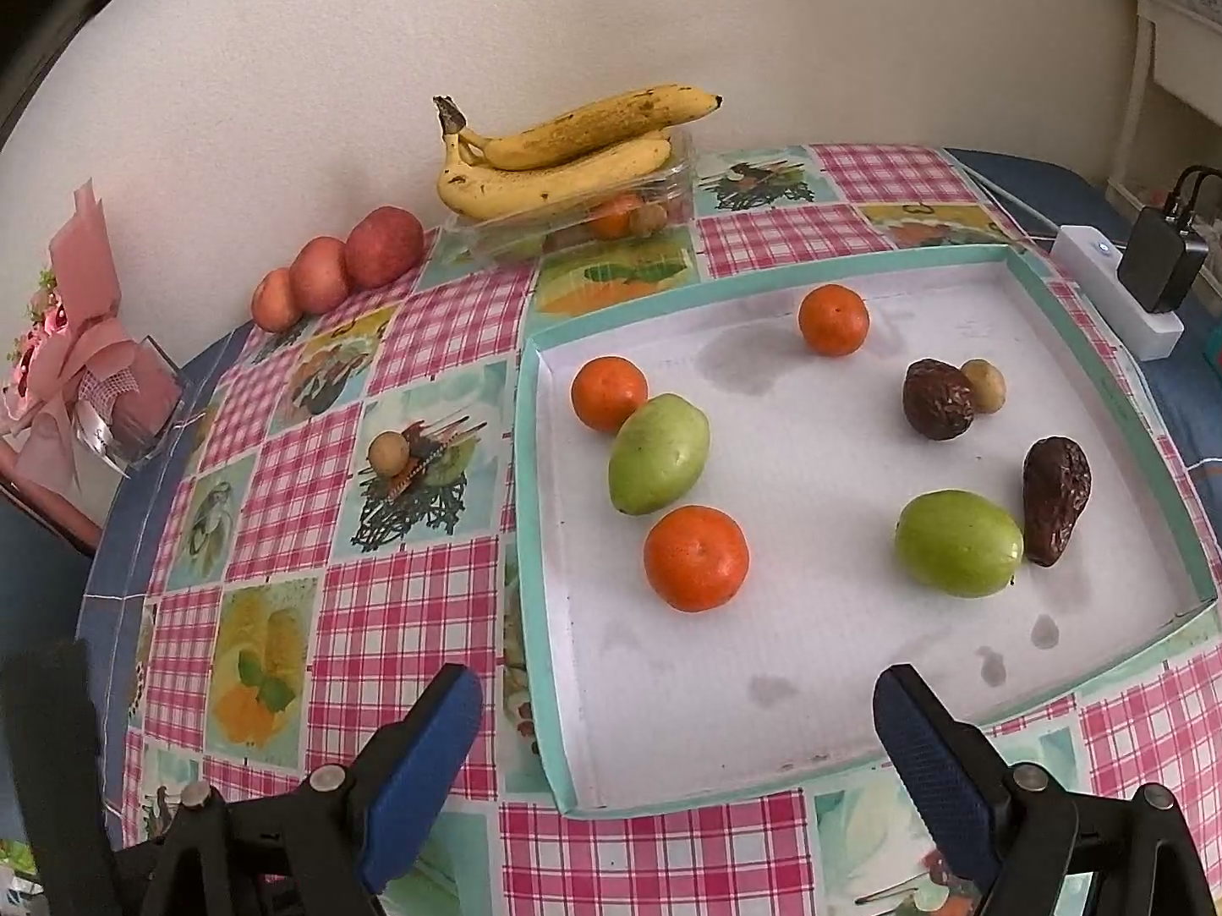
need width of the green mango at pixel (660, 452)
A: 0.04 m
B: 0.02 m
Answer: A
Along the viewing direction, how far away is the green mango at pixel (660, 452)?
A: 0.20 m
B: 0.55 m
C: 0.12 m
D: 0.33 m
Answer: A
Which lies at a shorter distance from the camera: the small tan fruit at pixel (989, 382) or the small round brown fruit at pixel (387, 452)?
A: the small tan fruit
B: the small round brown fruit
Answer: A
